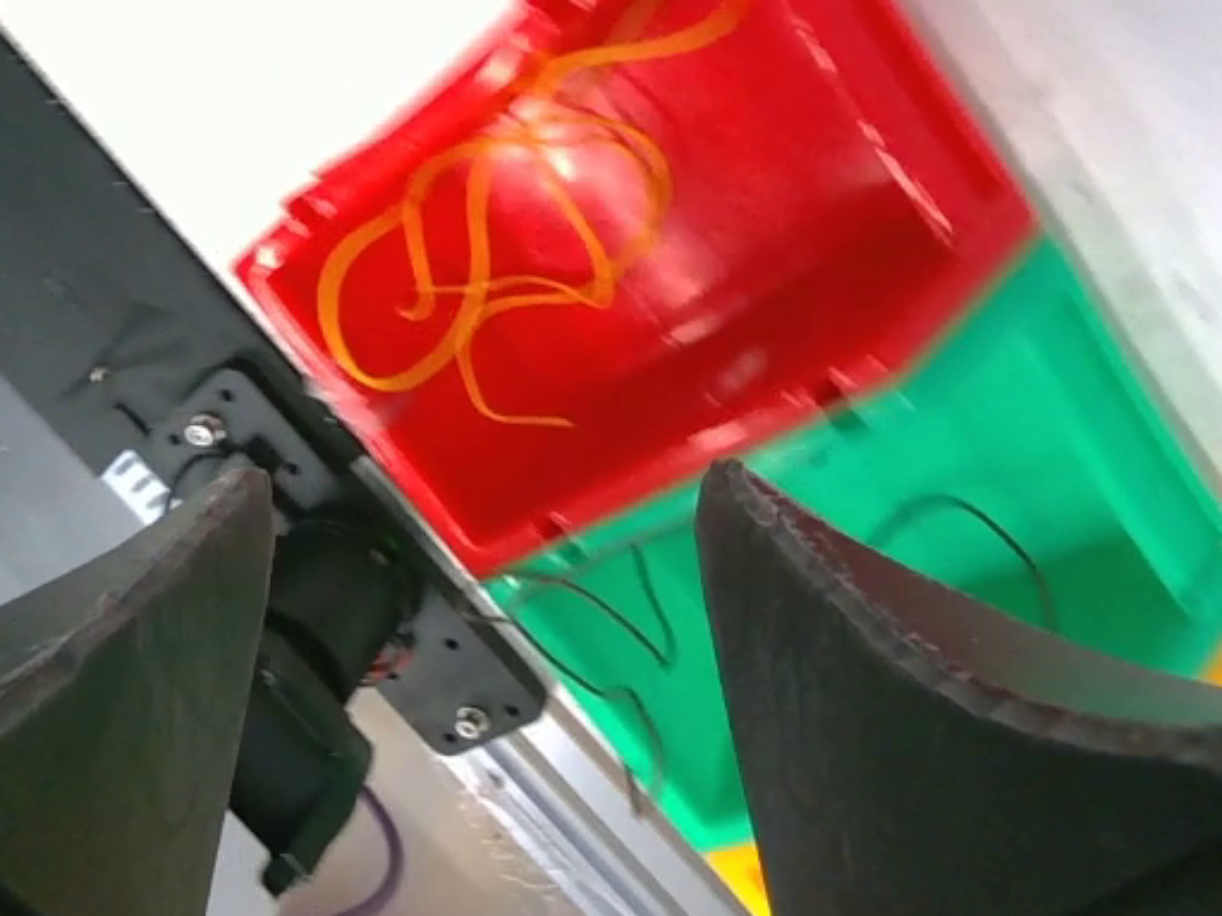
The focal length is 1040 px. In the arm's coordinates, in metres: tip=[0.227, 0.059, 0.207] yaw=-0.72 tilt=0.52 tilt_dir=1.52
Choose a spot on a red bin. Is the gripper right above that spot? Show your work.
Red bin: pixel (670, 228)
Going straight down, the gripper lands at: (704, 146)
Error right in the picture ≈ -0.008 m
Error up in the picture ≈ -0.027 m
Picture right, in the arm's axes = (cos(yaw), sin(yaw)) = (cos(-0.72), sin(-0.72)) = (0.752, -0.659)
Picture up, in the arm's axes = (-sin(yaw), cos(yaw)) = (0.659, 0.752)
Move = error right × picture right + error up × picture up = -0.008 × (0.752, -0.659) + (-0.027) × (0.659, 0.752) = (-0.024, -0.015) m
Goal = tip + move = (0.227, 0.059) + (-0.024, -0.015) = (0.203, 0.044) m
Distance to move = √((-0.024)² + (-0.015)²) = 0.028 m
Lined up (within 0.02 m)? 0.028 ≥ 0.02, so no
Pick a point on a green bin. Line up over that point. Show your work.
Green bin: pixel (1070, 424)
Going straight down, the gripper lands at: (704, 146)
Error right in the picture ≈ 0.107 m
Error up in the picture ≈ -0.052 m
Picture right, in the arm's axes = (cos(yaw), sin(yaw)) = (cos(-0.72), sin(-0.72)) = (0.752, -0.659)
Picture up, in the arm's axes = (-sin(yaw), cos(yaw)) = (0.659, 0.752)
Move = error right × picture right + error up × picture up = 0.107 × (0.752, -0.659) + (-0.052) × (0.659, 0.752) = (0.046, -0.110) m
Goal = tip + move = (0.227, 0.059) + (0.046, -0.110) = (0.273, -0.051) m
Distance to move = √(0.046² + (-0.110)²) = 0.119 m
Lined up before the move (within 0.02 m)? 0.119 ≥ 0.02, so no
